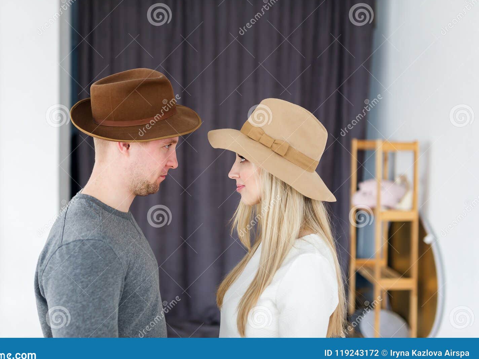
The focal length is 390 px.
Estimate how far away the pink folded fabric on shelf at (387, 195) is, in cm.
227.3
